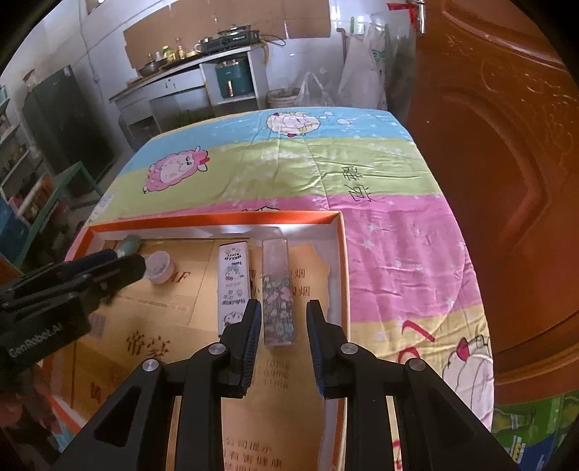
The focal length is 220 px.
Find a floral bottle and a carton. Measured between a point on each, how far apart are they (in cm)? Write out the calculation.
Floral bottle: pixel (276, 290), depth ~ 14.4 cm
Carton: pixel (233, 286), depth ~ 15.7 cm
Difference across the image ~ 3.1 cm
Depth difference = 15.7 - 14.4 = 1.3 cm
Distance = sqrt(difference across the image**2 + depth difference**2) = sqrt(3.1**2 + 1.3**2) = 3.4 cm
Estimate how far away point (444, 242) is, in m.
0.173
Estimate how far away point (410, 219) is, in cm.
19.1
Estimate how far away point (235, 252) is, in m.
0.175
